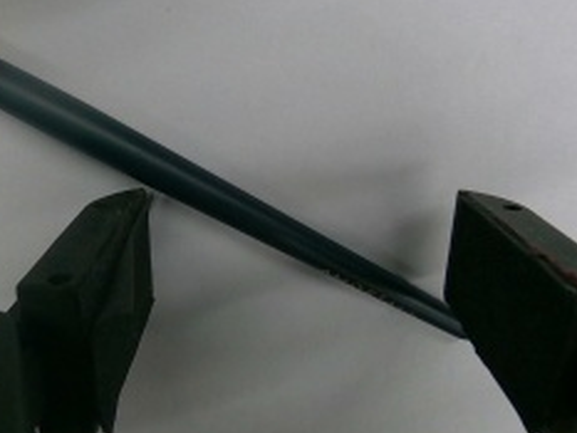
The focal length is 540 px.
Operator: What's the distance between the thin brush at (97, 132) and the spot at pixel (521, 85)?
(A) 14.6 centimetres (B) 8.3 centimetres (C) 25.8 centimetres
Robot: (B) 8.3 centimetres
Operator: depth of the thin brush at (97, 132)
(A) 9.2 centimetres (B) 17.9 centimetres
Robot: (A) 9.2 centimetres
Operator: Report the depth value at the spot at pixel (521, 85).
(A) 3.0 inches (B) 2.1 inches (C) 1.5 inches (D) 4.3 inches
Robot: (D) 4.3 inches
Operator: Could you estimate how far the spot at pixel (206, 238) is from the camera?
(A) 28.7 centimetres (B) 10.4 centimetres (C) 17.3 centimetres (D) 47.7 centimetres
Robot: (B) 10.4 centimetres
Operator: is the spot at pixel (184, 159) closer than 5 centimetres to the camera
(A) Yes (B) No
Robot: (B) No
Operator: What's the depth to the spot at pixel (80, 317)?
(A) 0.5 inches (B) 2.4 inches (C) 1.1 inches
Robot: (B) 2.4 inches
